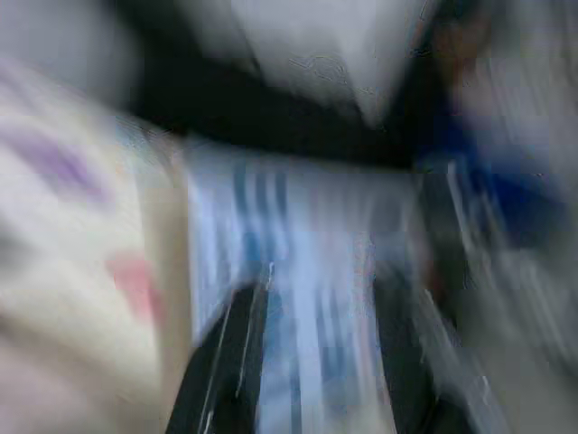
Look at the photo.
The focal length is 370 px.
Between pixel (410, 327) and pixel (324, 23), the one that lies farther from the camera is pixel (324, 23).
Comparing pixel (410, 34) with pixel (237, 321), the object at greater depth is pixel (410, 34).
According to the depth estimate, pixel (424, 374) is 6.8 cm from the camera.
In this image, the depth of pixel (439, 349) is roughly 7.1 cm.
